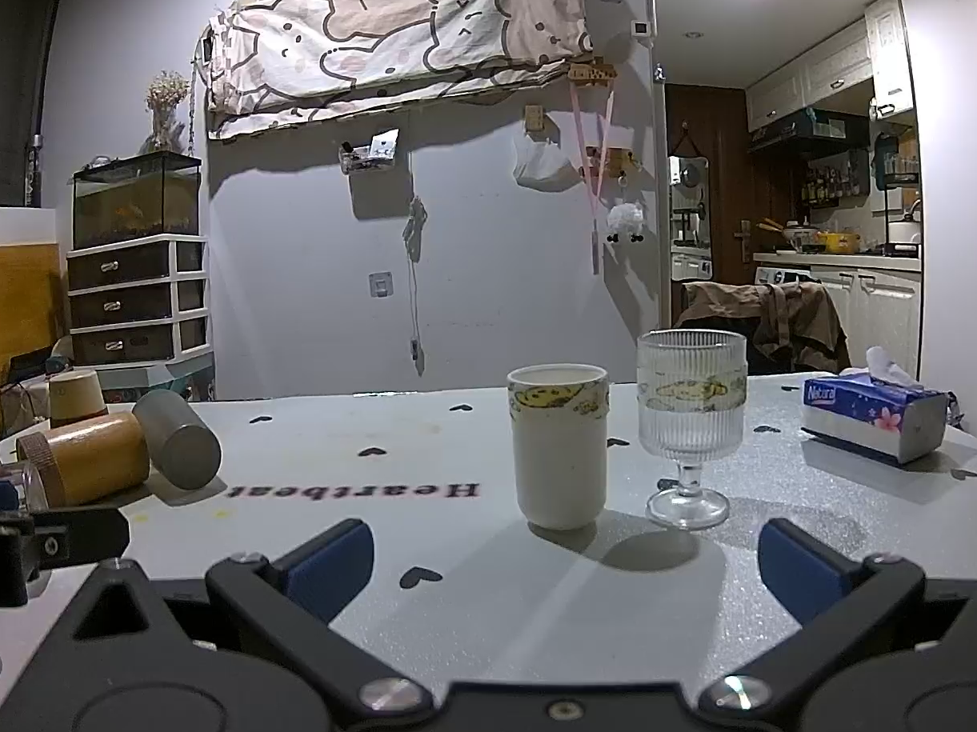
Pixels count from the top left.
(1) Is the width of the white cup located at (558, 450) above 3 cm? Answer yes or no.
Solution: yes
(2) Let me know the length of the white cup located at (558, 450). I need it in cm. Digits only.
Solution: 11.0
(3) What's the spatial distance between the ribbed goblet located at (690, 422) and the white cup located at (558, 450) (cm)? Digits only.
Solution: 8.2
